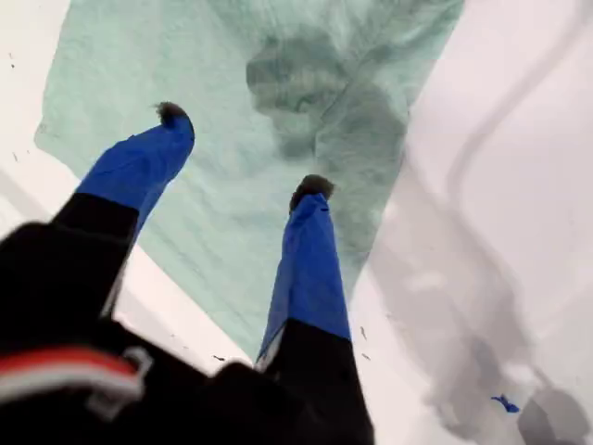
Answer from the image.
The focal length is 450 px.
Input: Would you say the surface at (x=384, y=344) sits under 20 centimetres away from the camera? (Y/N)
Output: N.
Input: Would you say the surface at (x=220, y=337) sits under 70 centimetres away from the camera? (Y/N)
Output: Y.
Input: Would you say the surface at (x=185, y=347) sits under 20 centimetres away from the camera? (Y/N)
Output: N.
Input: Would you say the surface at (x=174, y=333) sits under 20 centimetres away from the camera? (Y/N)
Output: N.
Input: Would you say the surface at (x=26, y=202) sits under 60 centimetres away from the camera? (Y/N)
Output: Y.
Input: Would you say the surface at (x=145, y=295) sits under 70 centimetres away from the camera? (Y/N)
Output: Y.
